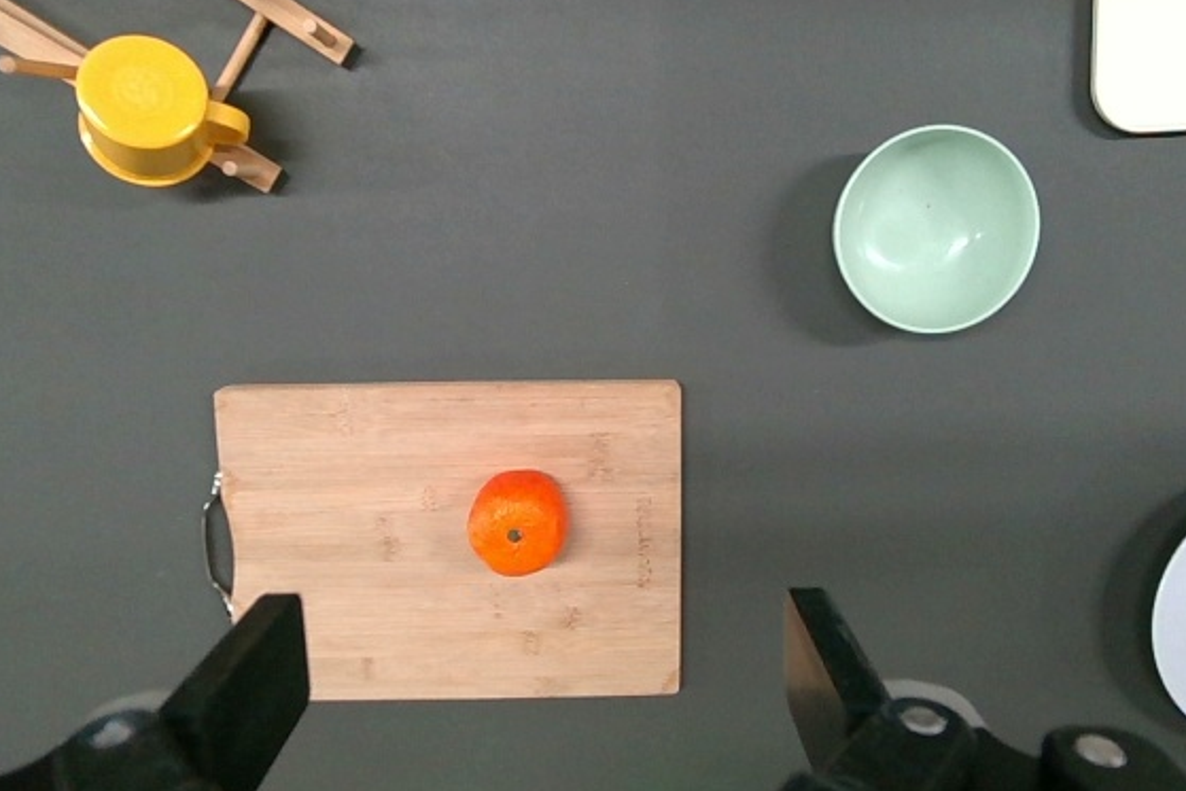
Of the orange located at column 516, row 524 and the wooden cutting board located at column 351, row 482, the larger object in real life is the wooden cutting board.
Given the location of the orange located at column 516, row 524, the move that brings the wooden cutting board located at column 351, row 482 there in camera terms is 12.4cm to the right, 1.9cm down and 4.9cm back.
